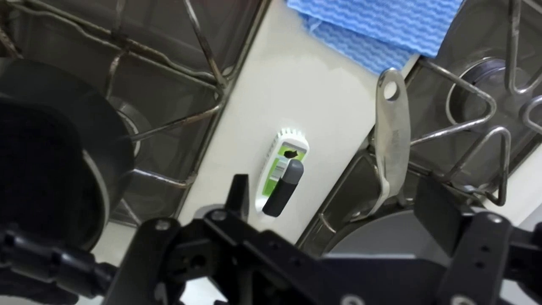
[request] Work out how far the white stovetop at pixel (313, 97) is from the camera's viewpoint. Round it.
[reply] 34 centimetres
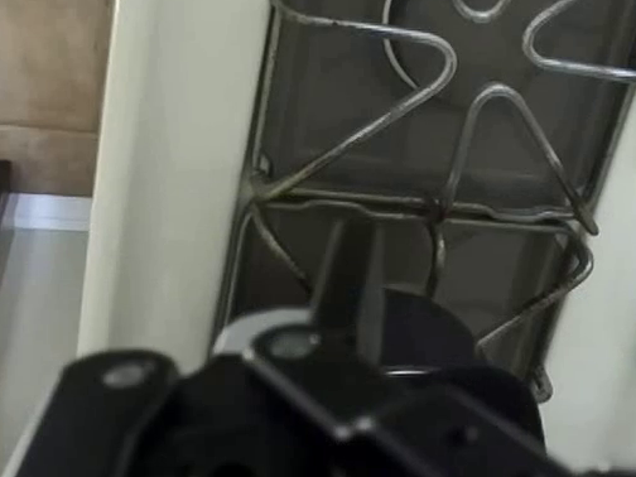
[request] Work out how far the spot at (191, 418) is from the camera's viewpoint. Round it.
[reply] 11 centimetres
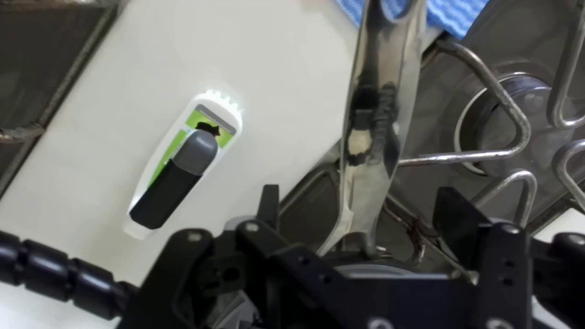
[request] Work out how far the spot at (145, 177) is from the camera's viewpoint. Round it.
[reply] 23 centimetres
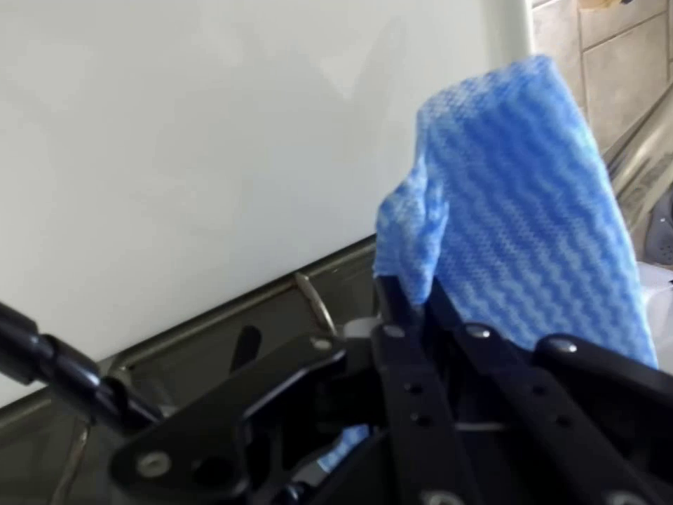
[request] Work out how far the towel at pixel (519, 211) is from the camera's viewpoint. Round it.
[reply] 15 centimetres
